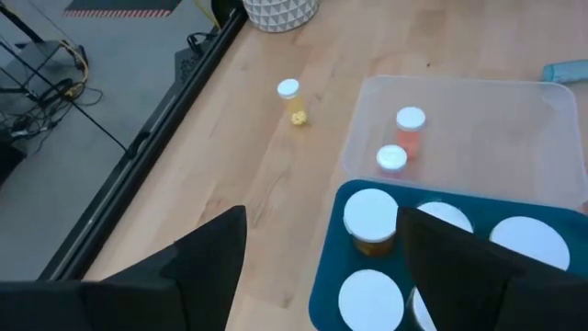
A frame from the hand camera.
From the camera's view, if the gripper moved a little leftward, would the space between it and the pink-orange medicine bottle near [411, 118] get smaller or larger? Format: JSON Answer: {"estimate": "larger"}
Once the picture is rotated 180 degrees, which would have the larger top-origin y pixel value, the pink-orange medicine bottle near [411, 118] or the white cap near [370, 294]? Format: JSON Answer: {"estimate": "the pink-orange medicine bottle"}
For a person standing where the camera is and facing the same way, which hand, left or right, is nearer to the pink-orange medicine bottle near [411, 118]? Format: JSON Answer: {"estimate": "right"}
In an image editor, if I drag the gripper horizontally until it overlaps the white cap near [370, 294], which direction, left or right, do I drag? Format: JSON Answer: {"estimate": "right"}
